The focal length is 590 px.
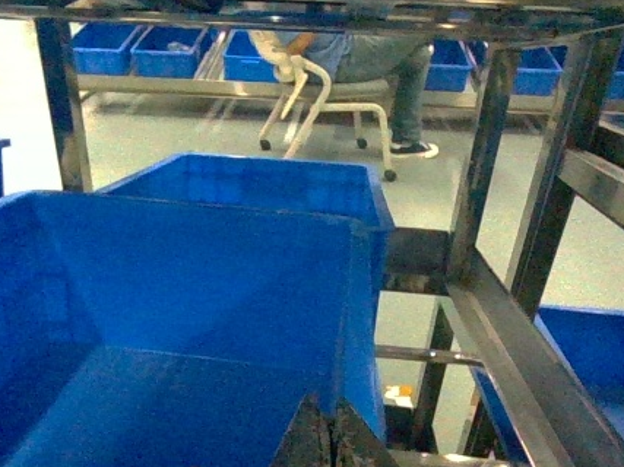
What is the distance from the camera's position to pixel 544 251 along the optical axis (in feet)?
3.03

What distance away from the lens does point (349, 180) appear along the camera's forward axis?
3.176ft

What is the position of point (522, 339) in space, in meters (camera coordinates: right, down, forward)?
(0.242, 0.124, 0.688)

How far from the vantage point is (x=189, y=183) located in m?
0.96

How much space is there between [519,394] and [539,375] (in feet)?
0.11

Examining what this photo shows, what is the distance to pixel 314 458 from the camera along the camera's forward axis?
0.259ft

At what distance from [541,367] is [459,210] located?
1.241 ft

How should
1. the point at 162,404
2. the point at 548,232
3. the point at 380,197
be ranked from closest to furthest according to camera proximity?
1. the point at 162,404
2. the point at 380,197
3. the point at 548,232

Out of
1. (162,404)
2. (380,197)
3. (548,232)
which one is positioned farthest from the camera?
(548,232)

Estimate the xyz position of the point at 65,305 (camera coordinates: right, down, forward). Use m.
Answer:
(-0.247, 0.072, 0.565)

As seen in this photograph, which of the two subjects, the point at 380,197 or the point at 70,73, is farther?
the point at 70,73

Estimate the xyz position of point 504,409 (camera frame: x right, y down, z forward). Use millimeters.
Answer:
(206, 191, 633)

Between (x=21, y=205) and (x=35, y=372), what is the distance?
15.8 centimetres

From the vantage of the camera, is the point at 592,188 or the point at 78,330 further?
the point at 592,188

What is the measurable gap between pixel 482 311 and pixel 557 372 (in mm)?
264

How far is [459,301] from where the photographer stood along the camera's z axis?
0.90 meters

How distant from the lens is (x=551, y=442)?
21.42 inches

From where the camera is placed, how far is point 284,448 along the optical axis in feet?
0.27

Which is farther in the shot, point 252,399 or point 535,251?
point 535,251

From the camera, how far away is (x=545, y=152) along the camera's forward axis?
86.4 cm

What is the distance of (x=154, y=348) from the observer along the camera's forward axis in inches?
22.66

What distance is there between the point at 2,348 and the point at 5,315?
0.096 feet

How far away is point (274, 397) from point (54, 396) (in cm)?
19.6
